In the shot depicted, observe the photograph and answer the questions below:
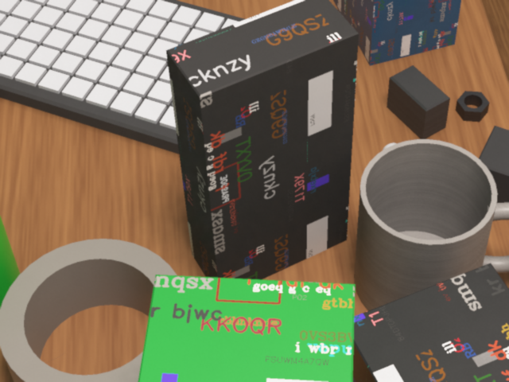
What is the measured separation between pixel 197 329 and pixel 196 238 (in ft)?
0.670

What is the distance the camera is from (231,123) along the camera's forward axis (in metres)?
0.558

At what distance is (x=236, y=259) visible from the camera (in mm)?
647

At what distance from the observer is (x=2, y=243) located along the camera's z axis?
62.9 centimetres

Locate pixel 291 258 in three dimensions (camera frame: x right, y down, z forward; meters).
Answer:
(0.023, 0.041, 0.676)

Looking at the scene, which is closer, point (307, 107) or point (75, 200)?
point (307, 107)

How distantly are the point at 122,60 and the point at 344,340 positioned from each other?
383 mm

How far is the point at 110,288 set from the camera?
65.5cm

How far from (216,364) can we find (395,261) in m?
0.184

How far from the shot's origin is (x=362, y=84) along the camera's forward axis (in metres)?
0.781

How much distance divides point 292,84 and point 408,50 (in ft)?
0.832

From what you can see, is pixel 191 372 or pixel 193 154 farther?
pixel 193 154

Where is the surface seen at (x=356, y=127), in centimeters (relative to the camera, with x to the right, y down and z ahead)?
(7.0, -4.3, 75.5)

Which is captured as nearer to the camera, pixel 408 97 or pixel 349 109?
pixel 349 109

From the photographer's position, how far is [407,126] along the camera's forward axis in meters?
0.752

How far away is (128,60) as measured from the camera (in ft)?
2.556

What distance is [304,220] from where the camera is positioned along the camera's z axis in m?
0.653
